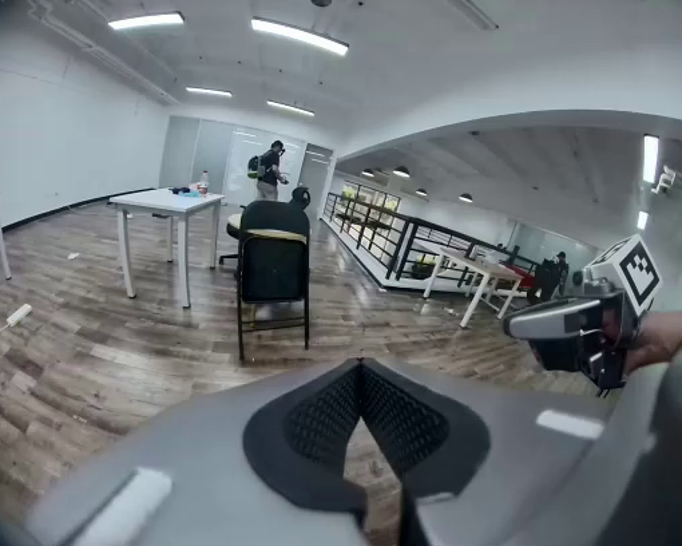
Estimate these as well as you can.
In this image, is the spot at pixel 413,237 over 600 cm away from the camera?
no
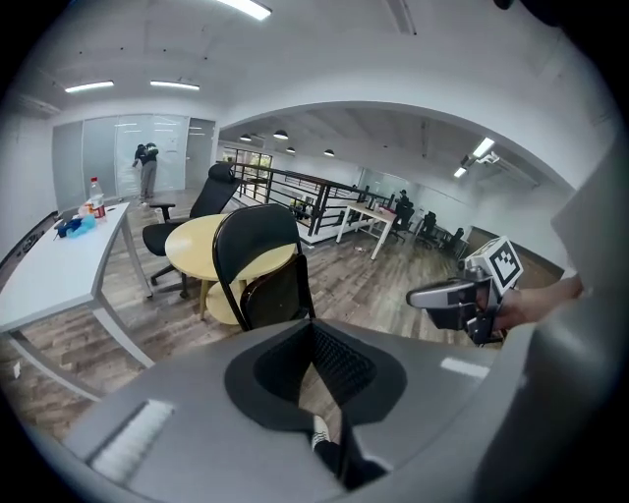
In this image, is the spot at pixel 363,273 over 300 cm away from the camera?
no
